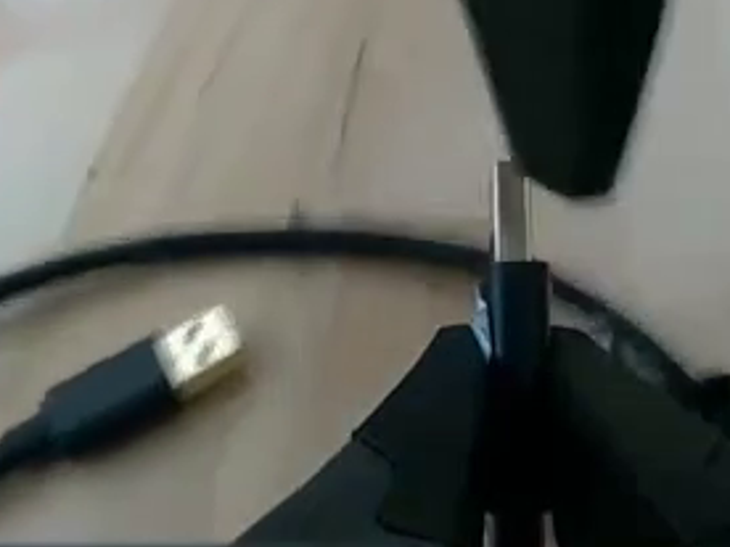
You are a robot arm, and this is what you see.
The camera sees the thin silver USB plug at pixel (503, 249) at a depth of 10.4 centimeters.
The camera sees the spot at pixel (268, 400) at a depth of 15.6 centimeters.
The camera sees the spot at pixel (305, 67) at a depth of 20.2 centimeters.
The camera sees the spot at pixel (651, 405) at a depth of 8.1 centimeters.
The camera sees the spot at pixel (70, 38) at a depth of 21.5 centimeters.
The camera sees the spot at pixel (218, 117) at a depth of 19.5 centimeters.
